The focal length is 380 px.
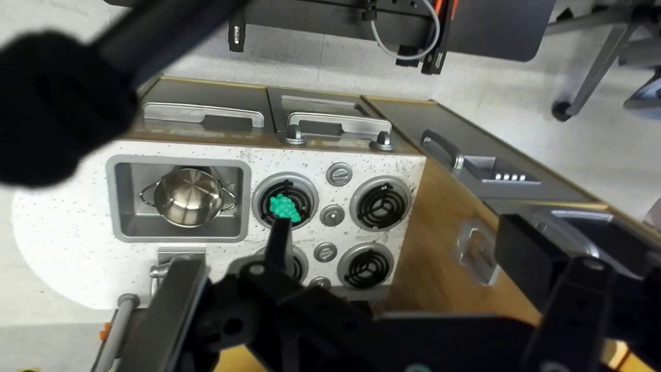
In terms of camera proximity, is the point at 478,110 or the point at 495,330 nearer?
the point at 495,330

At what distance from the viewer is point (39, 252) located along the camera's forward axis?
708mm

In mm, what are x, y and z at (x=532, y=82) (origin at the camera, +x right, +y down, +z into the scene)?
(729, -373, 1366)

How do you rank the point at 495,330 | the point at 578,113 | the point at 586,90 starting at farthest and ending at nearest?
the point at 578,113, the point at 586,90, the point at 495,330

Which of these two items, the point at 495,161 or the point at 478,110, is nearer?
the point at 495,161

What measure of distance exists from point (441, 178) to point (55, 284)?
77.7 centimetres

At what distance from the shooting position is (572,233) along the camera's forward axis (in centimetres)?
49.7

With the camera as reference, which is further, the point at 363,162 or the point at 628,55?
the point at 628,55

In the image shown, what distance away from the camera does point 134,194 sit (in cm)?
75.1

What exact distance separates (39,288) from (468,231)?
5.054 ft

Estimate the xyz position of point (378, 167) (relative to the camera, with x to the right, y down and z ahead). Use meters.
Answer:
(0.097, -0.038, 0.758)

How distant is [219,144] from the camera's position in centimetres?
68.8

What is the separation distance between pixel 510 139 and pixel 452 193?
0.938 meters

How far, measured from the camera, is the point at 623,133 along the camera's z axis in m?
1.548

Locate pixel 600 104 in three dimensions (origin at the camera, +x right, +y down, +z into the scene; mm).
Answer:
(1047, -314, 1466)

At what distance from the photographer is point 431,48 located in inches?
19.79

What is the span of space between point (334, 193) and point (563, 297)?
26.63 inches

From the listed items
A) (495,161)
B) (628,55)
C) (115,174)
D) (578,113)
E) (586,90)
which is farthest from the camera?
(578,113)

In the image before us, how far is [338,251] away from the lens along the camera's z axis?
0.831 meters

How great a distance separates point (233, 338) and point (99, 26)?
1.200 meters

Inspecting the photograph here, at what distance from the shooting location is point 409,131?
36.58 inches

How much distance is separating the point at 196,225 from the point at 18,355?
134.0cm

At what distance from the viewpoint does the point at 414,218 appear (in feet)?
2.647
